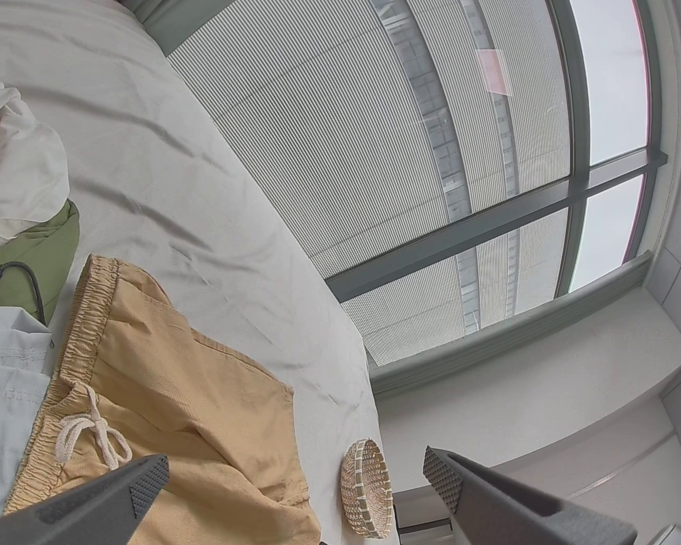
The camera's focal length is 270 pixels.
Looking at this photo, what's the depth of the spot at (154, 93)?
about 52.4 centimeters
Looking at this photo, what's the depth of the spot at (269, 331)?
about 57.7 centimeters
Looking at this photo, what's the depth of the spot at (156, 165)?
about 43.1 centimeters
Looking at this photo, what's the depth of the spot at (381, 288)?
about 159.7 centimeters
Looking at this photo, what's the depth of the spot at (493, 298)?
about 180.1 centimeters
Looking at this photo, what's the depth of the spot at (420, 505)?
about 188.0 centimeters
